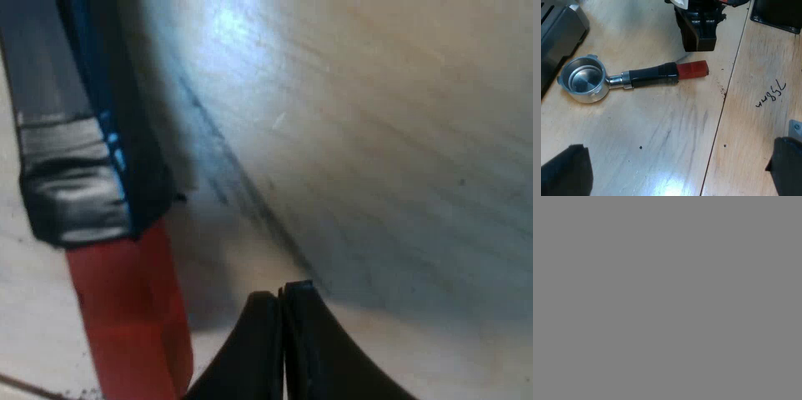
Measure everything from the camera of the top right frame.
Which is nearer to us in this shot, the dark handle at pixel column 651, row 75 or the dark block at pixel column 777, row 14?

dark handle

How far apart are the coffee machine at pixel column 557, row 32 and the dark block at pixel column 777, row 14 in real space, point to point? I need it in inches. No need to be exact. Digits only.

14

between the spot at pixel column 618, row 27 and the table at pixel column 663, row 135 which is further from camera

spot at pixel column 618, row 27

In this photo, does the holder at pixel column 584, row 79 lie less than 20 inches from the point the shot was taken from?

yes

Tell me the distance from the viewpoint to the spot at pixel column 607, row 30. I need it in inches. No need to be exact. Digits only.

17

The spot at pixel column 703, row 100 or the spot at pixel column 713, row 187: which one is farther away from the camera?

spot at pixel column 703, row 100

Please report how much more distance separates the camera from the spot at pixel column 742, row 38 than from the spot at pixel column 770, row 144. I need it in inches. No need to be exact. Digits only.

3

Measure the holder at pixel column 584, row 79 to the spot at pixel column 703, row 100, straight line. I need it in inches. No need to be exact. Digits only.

7

